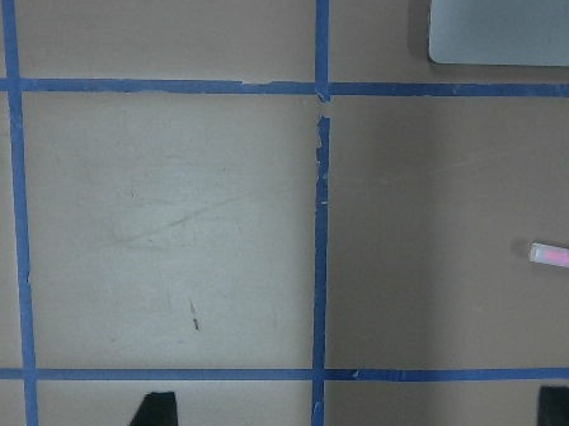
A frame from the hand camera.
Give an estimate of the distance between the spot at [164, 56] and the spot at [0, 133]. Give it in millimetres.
About 140 mm.
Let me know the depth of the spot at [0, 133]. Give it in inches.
About 18.1 in.
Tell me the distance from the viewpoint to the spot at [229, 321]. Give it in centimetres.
About 48.6 cm.
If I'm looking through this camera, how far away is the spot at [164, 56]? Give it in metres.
About 0.447 m.
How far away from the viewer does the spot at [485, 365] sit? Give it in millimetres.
About 491 mm.
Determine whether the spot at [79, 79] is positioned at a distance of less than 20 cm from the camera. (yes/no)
No.
